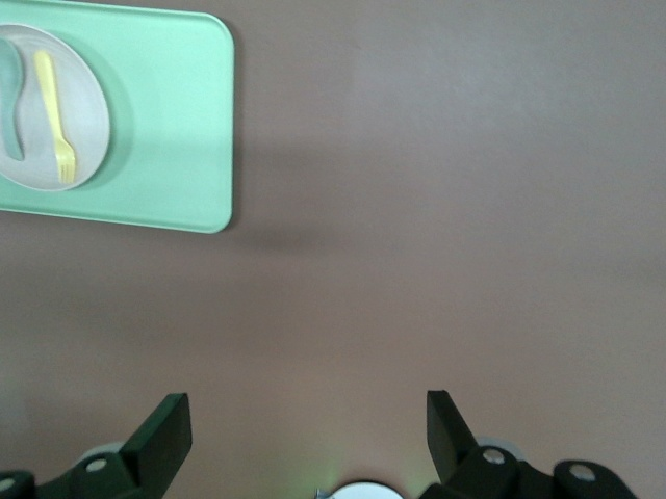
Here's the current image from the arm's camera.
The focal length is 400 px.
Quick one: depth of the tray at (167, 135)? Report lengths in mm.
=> I'd estimate 516 mm.
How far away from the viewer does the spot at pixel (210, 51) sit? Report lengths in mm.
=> Somewhere near 479 mm.
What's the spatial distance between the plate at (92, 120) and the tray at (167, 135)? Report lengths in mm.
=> It's about 99 mm.
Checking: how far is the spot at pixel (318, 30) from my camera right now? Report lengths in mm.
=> That's 465 mm.
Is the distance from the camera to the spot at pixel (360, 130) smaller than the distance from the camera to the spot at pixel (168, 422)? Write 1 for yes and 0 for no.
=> 0
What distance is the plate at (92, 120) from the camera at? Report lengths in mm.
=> It's about 515 mm away.
